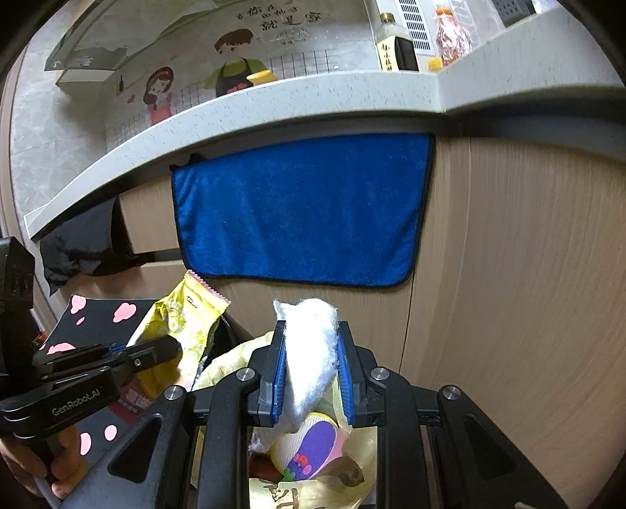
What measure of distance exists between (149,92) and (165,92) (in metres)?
0.115

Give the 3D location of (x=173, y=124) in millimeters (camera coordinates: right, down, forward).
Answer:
(-195, -200, 256)

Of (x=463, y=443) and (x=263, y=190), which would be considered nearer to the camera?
(x=463, y=443)

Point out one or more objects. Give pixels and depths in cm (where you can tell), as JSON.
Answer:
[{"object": "white crumpled tissue", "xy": [313, 352], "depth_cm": 10.0}, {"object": "wrapper", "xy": [184, 325], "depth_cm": 15.9}, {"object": "wooden cabinet panel", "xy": [528, 294]}]

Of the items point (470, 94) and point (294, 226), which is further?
point (294, 226)

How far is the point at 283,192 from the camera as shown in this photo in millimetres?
307

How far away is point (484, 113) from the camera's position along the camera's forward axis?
152mm

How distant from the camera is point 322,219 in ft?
1.039

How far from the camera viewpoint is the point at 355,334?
0.406 metres

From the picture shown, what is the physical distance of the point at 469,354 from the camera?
23.5 centimetres

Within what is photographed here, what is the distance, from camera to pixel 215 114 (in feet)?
0.815

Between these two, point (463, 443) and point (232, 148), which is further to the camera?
point (232, 148)

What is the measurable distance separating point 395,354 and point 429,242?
0.229 meters

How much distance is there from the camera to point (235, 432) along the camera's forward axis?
5.3 centimetres

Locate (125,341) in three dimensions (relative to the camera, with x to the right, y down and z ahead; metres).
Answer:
(-0.358, 0.146, 0.346)

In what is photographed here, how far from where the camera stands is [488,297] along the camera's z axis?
0.655 feet

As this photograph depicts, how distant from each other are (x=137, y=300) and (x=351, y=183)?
0.525 metres

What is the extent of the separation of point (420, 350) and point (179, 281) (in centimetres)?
48.0
